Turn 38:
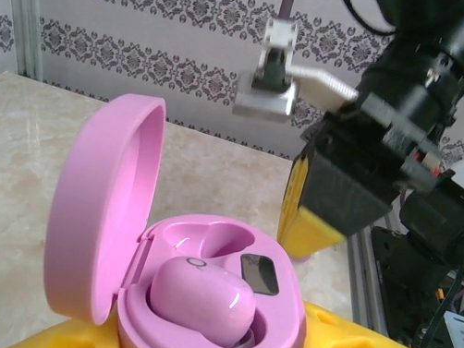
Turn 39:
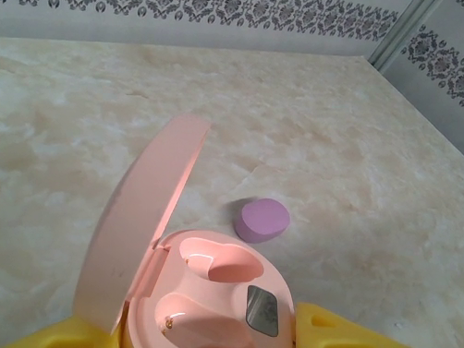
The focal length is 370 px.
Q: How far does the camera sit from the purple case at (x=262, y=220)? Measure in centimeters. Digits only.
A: 37.4
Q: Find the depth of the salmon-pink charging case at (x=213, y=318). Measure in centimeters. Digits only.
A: 8.2
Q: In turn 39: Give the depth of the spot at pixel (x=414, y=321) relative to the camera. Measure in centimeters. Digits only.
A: 39.5
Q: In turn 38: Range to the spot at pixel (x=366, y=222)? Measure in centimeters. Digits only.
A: 22.6
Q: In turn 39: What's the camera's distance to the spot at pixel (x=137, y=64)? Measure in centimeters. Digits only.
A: 50.8
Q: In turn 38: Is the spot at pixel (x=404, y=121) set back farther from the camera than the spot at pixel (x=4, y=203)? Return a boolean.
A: false
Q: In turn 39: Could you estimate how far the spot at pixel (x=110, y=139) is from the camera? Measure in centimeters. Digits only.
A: 39.6
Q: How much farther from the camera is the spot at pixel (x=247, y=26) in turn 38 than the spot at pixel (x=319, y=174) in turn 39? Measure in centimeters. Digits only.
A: 17.1
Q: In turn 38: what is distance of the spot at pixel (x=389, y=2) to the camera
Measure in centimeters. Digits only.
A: 21.7
